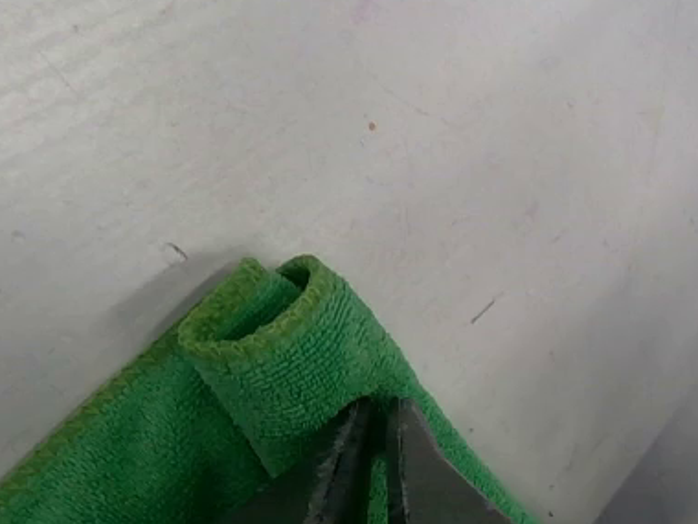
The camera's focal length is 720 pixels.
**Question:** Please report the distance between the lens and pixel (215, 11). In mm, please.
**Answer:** 152 millimeters.

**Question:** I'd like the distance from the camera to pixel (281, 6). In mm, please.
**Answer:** 159 millimeters.

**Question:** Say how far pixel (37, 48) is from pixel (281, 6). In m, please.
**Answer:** 0.051 meters.

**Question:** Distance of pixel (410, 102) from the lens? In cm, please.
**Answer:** 17.6 centimeters.

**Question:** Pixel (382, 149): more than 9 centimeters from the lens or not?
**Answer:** Yes.

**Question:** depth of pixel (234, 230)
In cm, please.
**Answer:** 15.4 centimeters.

